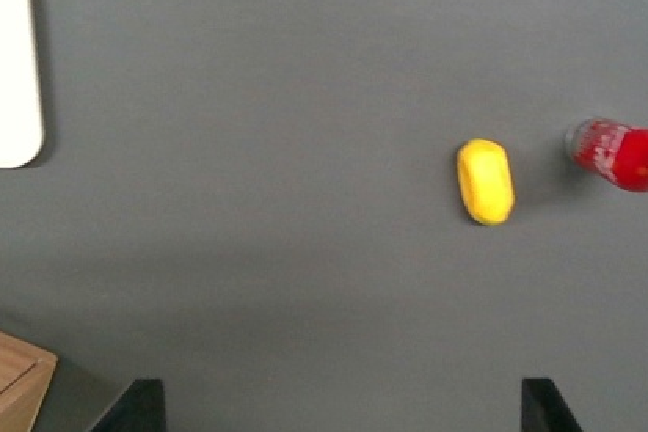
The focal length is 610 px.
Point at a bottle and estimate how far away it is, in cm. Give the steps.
Position in the image: (636, 157)
Edges: (628, 191), (642, 128)
Apparent size = √((642 − 628)² + (191 − 128)²) = 65 px
Physical size ≈ 5.0 cm
Depth = focal length × physical size / apparent size = 610 × 5.0 / 65 = 46.9 cm
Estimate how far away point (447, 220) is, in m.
0.597
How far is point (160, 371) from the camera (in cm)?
62.5
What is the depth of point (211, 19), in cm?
55.8
